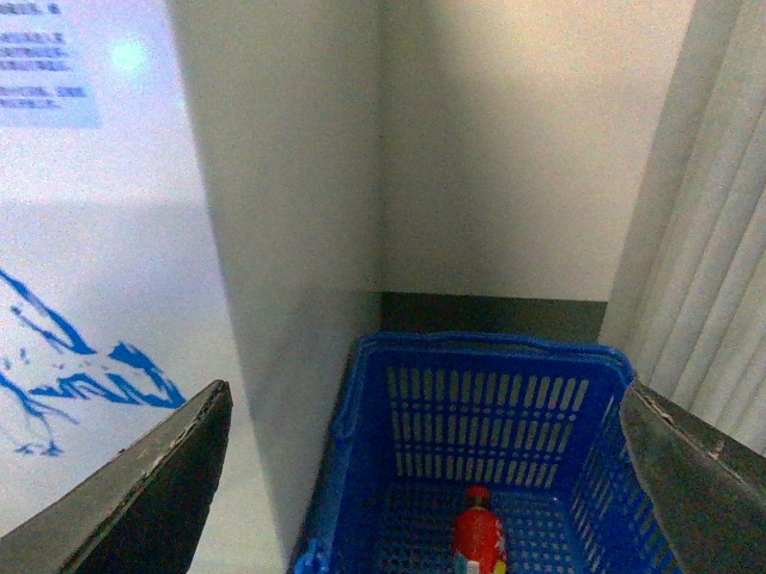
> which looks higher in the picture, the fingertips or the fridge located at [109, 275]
the fridge located at [109, 275]
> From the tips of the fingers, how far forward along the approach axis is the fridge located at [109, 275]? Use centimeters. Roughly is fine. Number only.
12
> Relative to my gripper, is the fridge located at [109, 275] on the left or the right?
left
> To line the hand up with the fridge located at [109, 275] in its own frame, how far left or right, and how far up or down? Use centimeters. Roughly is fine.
14 left; 4 down
